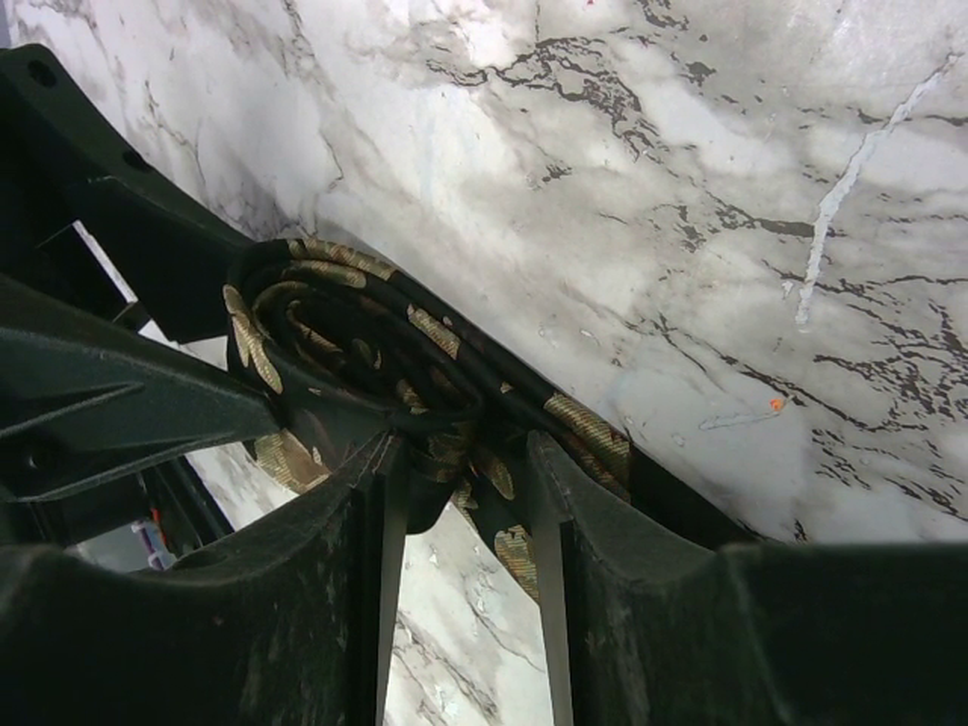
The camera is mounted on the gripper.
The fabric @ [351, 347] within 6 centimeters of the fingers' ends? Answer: yes
